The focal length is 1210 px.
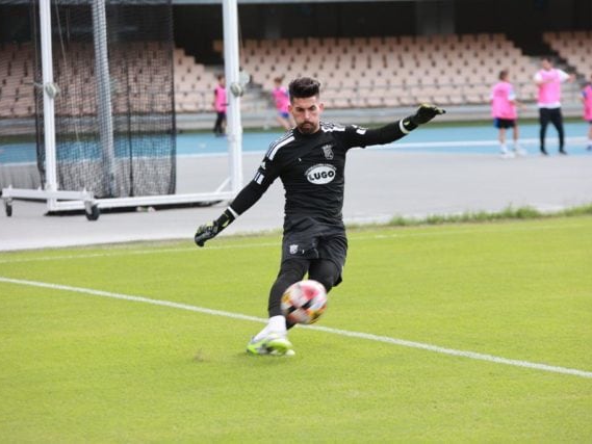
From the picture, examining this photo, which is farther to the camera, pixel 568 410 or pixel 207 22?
pixel 207 22

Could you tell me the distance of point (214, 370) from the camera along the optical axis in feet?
24.8

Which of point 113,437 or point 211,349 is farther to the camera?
point 211,349

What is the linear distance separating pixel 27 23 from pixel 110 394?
12.7 m

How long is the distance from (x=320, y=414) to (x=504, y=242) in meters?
7.77

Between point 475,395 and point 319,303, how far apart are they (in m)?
1.38

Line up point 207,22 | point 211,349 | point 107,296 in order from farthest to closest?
point 207,22 > point 107,296 > point 211,349

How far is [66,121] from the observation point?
18104 millimetres

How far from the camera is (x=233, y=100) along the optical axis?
17918mm

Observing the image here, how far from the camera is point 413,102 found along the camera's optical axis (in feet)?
156

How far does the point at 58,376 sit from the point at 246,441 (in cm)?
198

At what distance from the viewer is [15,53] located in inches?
758

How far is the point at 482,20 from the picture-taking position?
55.6m

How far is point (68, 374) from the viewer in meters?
7.54

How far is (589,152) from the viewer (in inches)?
1125

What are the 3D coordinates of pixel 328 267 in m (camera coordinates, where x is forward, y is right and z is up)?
(8.16, 0.22, -0.31)

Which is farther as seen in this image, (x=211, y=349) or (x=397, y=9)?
(x=397, y=9)

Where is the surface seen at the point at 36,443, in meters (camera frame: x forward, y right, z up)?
(5.94, -1.27, -1.09)

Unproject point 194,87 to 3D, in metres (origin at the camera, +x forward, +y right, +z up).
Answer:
(46.46, -3.92, 5.17)

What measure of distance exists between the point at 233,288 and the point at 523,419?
5.15 metres

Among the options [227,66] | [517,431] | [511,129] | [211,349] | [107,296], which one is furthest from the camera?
[511,129]

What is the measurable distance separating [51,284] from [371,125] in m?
32.5

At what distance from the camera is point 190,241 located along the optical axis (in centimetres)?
1451
